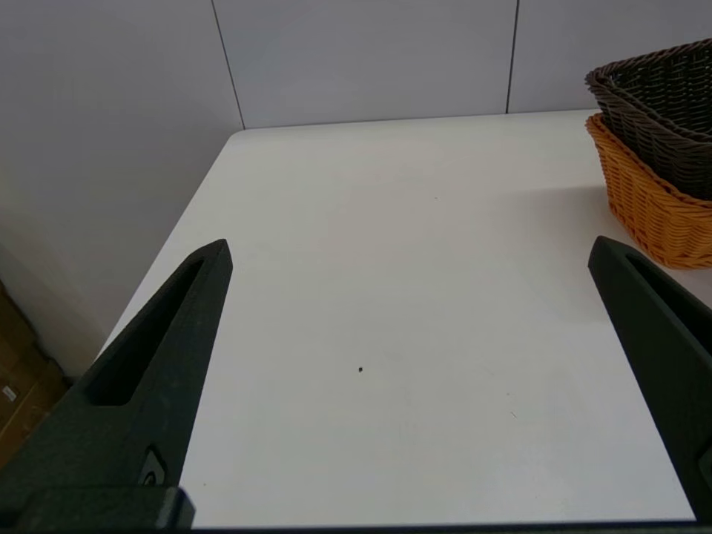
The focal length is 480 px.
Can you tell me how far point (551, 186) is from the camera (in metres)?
0.538

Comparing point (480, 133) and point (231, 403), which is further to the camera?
point (480, 133)

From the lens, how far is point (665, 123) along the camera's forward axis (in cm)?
36.5

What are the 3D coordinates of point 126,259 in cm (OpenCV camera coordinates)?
(-40.7, -1.4, 87.2)

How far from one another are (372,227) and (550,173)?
0.759 ft

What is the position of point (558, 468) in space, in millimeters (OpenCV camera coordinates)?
(127, 126, 290)

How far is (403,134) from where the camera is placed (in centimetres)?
66.7

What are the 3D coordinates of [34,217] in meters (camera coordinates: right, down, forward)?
(-0.533, -0.082, 0.820)

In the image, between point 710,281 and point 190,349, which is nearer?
point 190,349

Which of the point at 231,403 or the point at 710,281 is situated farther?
the point at 710,281

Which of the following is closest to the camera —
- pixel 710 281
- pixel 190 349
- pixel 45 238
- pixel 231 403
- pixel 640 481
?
pixel 190 349

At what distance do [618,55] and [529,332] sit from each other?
19.13 inches

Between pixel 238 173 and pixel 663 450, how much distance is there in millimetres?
530

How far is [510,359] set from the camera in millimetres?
359

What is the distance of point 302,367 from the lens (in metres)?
0.370

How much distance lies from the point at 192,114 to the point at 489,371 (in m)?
0.569

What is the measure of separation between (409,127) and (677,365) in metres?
0.639

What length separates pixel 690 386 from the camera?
7.9 centimetres

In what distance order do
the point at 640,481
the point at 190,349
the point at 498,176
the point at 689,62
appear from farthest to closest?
the point at 498,176 → the point at 689,62 → the point at 640,481 → the point at 190,349

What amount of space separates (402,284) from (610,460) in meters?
0.213

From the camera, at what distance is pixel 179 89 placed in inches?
26.77

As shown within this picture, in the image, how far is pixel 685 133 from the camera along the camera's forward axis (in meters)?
0.350

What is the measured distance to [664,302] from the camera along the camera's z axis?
9.2cm
